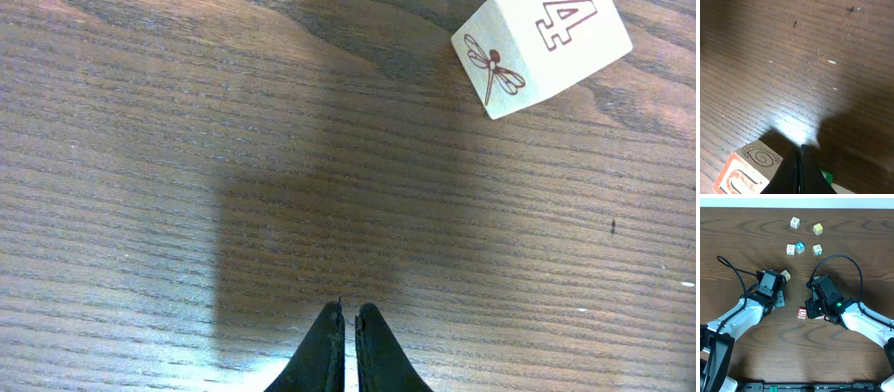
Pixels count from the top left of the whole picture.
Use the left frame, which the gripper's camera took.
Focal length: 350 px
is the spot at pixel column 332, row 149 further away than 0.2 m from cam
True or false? false
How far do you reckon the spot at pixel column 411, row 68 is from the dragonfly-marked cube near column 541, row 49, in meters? About 0.039 m, straight-line.
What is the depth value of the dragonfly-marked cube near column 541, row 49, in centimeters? About 8.9 cm.
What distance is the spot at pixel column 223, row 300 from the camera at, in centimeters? About 10.8 cm from the camera.
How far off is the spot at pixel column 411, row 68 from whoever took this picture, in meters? Roughly 0.115 m from the viewpoint.
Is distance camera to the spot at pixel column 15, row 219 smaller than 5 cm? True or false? false
